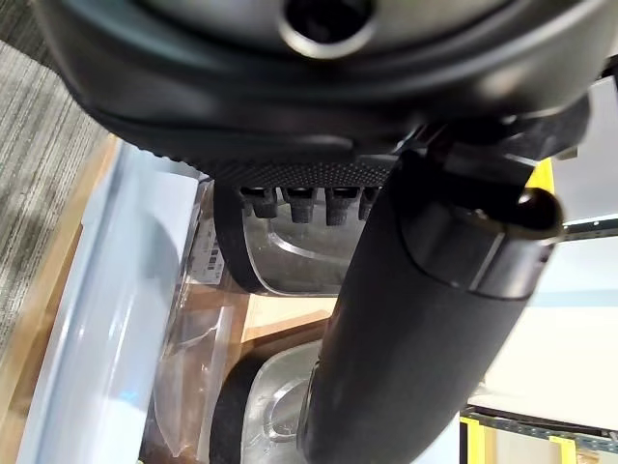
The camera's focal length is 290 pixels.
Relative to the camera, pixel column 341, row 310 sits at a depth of 3 in.
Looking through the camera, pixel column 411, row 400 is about 3 in away.
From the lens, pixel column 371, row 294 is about 3 in away.
